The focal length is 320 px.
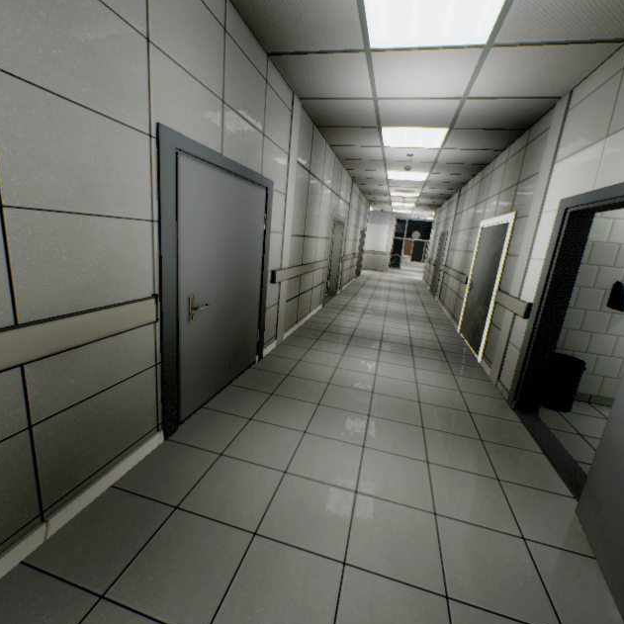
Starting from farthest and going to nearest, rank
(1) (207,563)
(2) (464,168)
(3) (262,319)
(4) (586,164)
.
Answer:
(2) (464,168) → (3) (262,319) → (4) (586,164) → (1) (207,563)

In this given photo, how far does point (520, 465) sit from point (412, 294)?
349 inches

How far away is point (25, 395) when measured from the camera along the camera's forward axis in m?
1.42

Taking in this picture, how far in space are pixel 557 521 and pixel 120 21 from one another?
12.5 feet

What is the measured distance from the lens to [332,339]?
5.22 meters

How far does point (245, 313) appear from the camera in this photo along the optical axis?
11.5 feet

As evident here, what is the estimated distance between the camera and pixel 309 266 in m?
5.68

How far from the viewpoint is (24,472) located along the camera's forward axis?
1469 mm

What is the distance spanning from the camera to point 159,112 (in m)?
1.93

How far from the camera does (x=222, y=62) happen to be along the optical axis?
2.47 m

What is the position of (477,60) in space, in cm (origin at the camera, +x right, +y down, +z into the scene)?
(149, -227, 287)

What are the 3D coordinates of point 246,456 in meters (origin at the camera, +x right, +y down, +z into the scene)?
(-0.48, 1.07, 2.33)

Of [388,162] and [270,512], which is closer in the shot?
[270,512]

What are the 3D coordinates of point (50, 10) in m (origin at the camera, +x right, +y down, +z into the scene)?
(-1.07, -1.24, 1.30)

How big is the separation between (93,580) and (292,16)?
3.83 m

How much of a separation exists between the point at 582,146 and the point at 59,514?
472cm

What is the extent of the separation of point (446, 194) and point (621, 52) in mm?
7840

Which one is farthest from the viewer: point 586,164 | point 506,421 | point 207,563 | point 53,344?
point 506,421

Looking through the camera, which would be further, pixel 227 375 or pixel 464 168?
pixel 464 168

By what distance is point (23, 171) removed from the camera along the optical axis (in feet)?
4.24

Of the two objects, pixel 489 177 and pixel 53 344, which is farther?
pixel 489 177

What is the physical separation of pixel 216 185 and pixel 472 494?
300cm

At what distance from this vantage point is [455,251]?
8246mm
